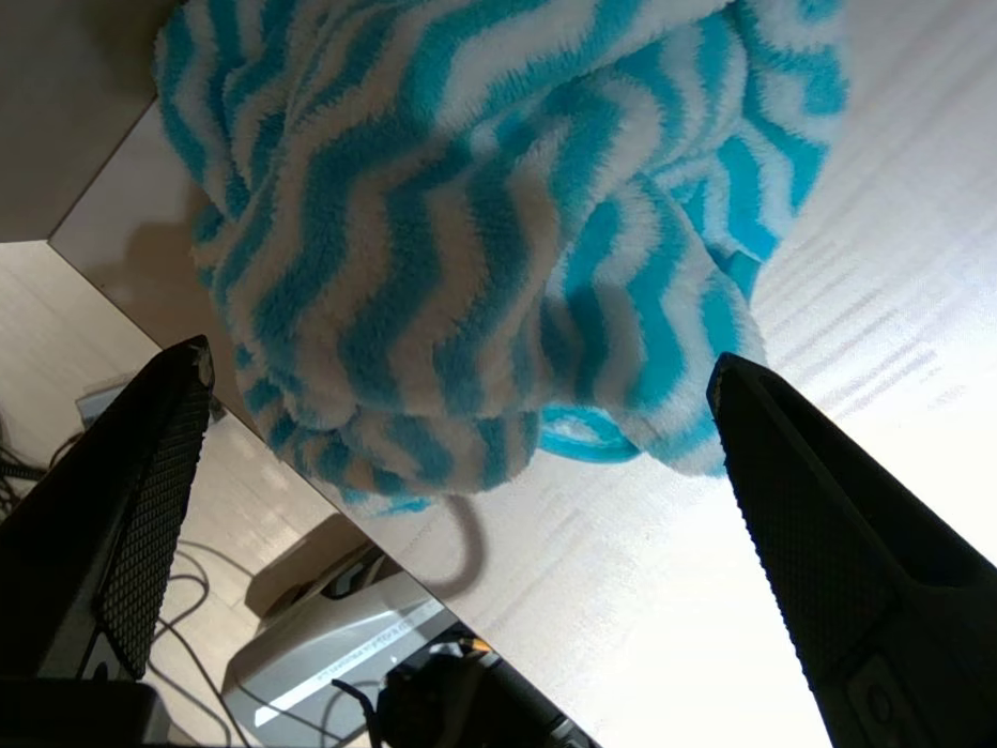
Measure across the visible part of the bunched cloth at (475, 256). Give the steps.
Physical size ≈ 18.5 cm
Endpoints: (196, 256), (771, 256)
Apparent size = 771 - 196 = 575 px
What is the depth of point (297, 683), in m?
0.917
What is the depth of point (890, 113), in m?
0.229
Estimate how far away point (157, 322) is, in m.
0.265
